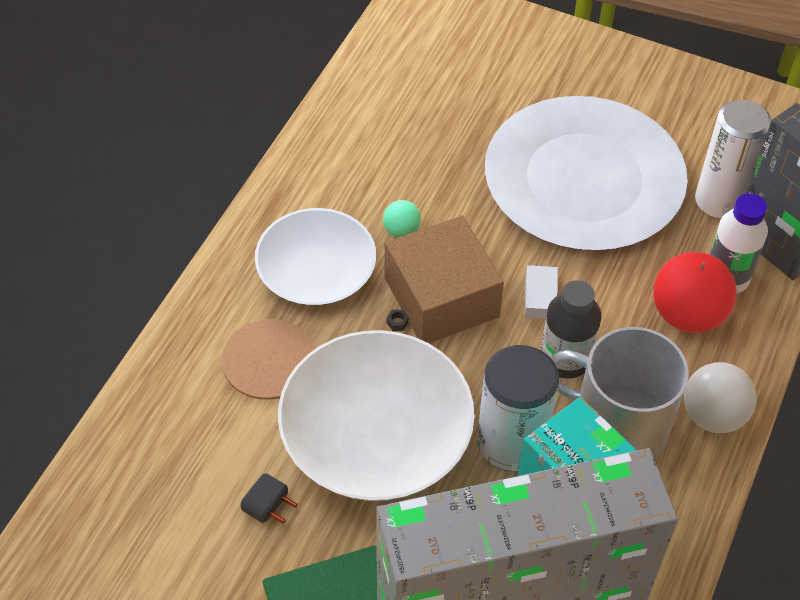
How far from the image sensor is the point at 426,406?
1326 millimetres

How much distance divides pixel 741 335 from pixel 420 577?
603 millimetres

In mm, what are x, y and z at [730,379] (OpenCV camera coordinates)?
(306, 74, 1281)

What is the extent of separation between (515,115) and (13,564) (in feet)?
2.343

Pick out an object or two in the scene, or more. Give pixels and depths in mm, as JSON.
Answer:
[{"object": "nut", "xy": [397, 315], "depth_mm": 1395}, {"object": "coaster", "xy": [264, 357], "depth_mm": 1365}]

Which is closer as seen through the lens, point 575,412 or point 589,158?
point 575,412

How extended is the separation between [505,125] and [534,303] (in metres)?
0.243

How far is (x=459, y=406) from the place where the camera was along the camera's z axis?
4.256ft

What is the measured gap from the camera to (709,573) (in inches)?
48.86

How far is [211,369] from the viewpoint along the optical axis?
1.361m

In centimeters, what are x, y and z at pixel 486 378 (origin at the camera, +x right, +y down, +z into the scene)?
(7.6, 6.9, 121.7)

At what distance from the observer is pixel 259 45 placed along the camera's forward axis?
2889 millimetres

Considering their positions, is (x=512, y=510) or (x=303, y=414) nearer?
(x=512, y=510)

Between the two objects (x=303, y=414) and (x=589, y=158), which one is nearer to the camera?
(x=303, y=414)

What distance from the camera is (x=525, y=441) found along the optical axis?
1.130 metres

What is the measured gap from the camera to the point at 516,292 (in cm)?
141.8

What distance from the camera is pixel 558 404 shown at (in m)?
1.342

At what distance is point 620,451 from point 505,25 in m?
0.689
